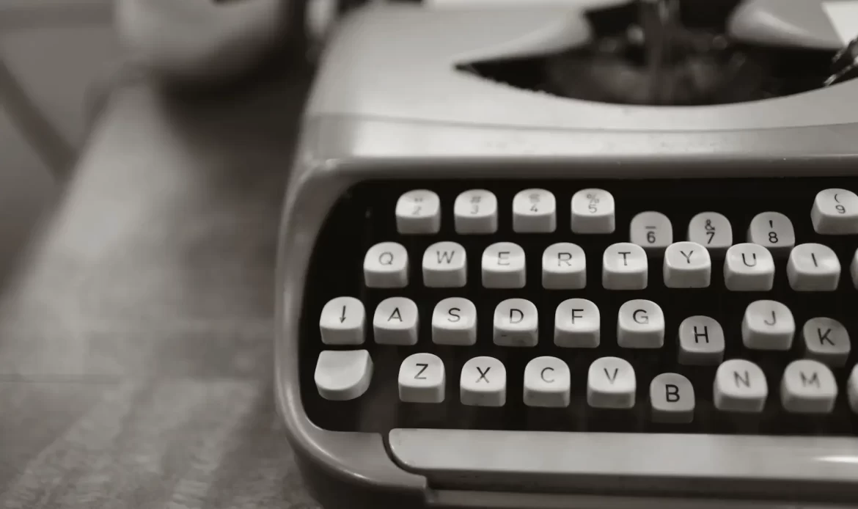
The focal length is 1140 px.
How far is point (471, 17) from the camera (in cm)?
43.2
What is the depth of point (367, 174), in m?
0.36
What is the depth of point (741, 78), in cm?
42.5
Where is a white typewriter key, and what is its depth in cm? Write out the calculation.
Position in the image: (343, 374)
Opposite edges: (316, 383), (372, 364)
Size in the image = √((372 - 316)² + (383 - 364)²) = 59 px
Actual size ≈ 1.8 cm
Depth = focal length · actual size / size in the image = 1140 · 1.8 / 59 = 34.8 cm
